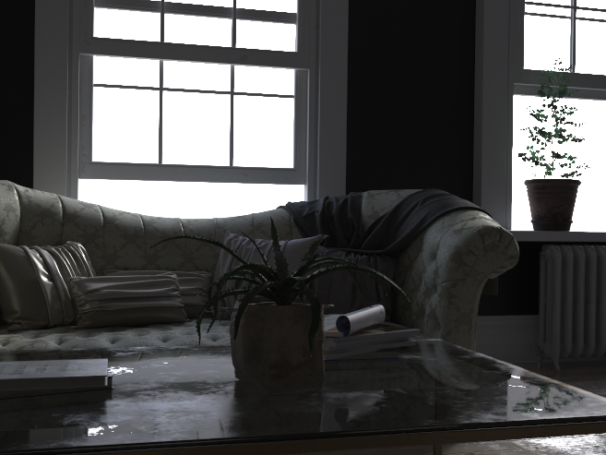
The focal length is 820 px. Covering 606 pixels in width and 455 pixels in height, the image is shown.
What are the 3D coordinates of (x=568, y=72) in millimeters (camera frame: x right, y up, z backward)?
(1822, 1063, -5525)

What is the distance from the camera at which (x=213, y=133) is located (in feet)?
16.6

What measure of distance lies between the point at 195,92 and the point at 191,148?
34cm

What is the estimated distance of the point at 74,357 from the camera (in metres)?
2.26

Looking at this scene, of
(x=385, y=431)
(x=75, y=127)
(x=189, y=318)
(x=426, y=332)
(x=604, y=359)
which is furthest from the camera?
(x=604, y=359)

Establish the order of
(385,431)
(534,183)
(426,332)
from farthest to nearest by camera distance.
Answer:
1. (534,183)
2. (426,332)
3. (385,431)

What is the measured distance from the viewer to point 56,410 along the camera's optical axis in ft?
5.38

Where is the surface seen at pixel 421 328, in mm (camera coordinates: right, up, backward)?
(578, -488, -3944)

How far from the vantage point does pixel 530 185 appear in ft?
17.7

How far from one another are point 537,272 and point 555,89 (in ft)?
4.16

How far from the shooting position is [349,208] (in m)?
4.49

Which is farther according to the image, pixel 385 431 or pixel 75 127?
pixel 75 127

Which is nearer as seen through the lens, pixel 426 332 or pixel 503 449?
pixel 503 449

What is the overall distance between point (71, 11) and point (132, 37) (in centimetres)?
36

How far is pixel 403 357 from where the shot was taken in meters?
2.29

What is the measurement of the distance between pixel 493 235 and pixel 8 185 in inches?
93.8

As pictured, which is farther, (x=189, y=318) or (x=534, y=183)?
(x=534, y=183)

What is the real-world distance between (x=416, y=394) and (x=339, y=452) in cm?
165

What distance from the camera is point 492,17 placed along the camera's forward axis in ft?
17.6

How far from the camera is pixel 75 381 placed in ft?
5.62

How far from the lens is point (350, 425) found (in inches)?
59.9

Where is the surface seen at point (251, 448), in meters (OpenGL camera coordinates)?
(-0.09, -0.39, -1.44)

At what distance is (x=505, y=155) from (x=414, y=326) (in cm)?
185
